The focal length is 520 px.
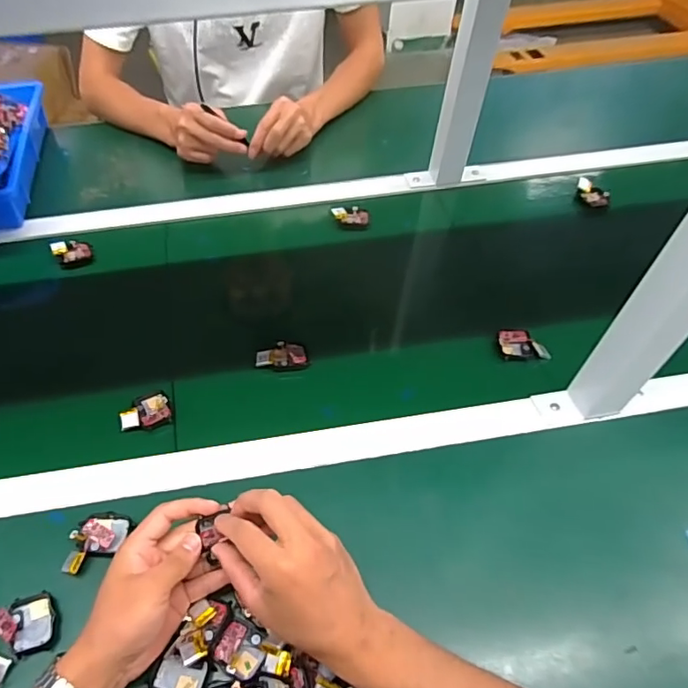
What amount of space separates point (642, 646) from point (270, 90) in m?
0.974

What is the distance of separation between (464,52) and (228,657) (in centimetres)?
72.4

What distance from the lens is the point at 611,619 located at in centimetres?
42.5

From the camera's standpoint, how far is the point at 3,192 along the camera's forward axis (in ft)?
2.165

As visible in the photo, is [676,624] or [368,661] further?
[676,624]

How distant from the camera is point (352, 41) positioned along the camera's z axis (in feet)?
3.169

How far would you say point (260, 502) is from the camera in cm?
35.3

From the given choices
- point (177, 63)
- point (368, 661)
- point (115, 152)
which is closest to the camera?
point (368, 661)

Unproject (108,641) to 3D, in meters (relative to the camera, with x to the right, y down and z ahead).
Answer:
(-0.161, 0.204, 0.316)

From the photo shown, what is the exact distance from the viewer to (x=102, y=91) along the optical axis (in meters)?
0.865

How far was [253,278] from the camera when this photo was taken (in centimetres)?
128.1

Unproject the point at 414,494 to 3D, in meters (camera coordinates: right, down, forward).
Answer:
(0.065, 0.145, 0.495)

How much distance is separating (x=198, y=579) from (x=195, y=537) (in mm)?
39

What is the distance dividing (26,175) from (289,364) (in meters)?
0.511

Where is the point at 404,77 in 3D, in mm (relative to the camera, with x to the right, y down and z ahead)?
(245, -1180, 2577)

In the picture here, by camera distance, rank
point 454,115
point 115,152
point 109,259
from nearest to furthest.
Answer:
point 109,259, point 454,115, point 115,152

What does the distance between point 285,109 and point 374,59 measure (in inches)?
10.97

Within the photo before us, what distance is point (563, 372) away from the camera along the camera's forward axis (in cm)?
59.0

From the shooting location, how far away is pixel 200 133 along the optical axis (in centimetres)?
77.6

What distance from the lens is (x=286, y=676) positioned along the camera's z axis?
35.0 centimetres

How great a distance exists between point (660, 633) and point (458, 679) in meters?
0.193

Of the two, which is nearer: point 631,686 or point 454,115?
point 631,686

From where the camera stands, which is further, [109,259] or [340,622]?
[109,259]
